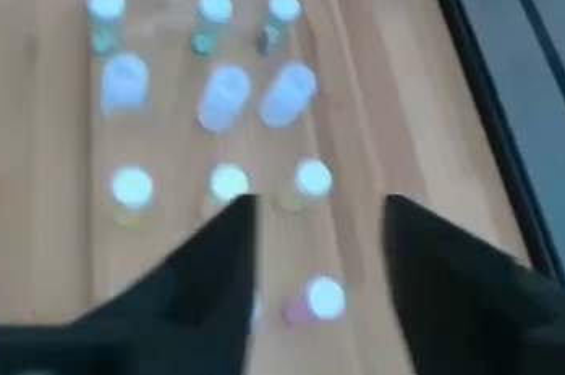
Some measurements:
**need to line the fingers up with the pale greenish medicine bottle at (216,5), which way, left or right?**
left

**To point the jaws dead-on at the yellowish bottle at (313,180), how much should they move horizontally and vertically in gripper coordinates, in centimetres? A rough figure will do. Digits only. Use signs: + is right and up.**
(2, -12)

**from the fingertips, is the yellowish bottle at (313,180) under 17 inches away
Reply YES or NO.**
YES.

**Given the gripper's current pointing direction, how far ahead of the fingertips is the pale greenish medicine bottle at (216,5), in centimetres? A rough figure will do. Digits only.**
35

